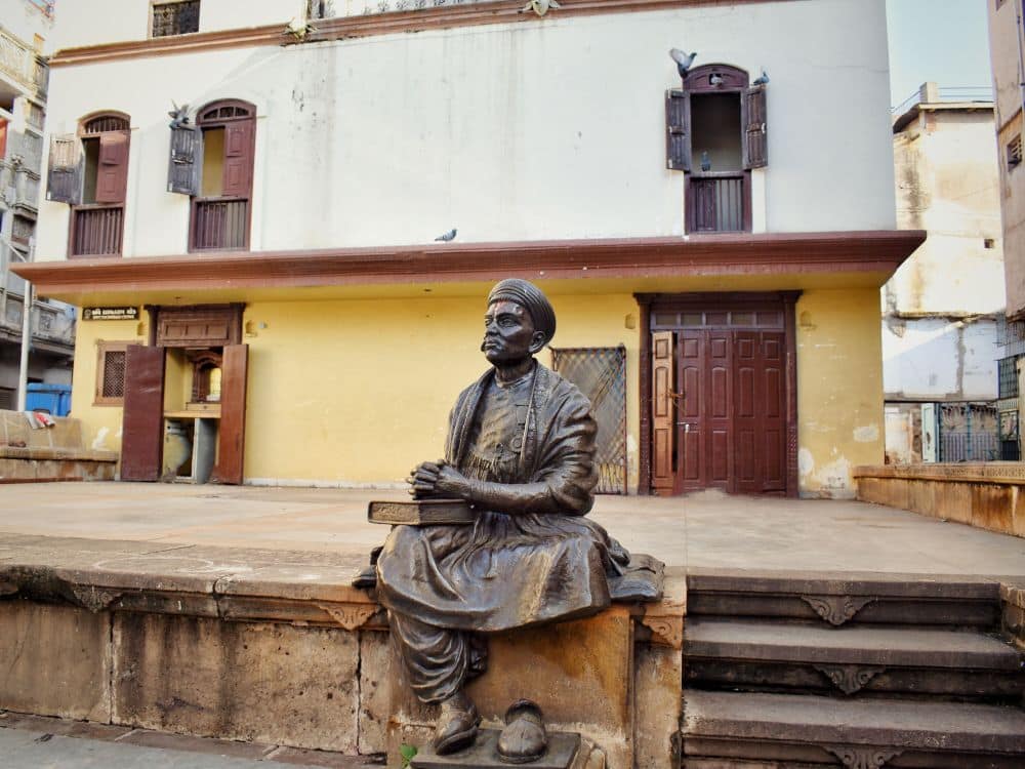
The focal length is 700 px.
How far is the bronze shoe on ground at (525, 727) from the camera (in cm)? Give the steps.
Edges: (522, 699), (522, 762)
Physical size ~ 20.2 cm
Apparent size = 762 - 699 = 63 px
Depth = focal length * physical size / apparent size = 700 * 20.2 / 63 = 224.4 cm
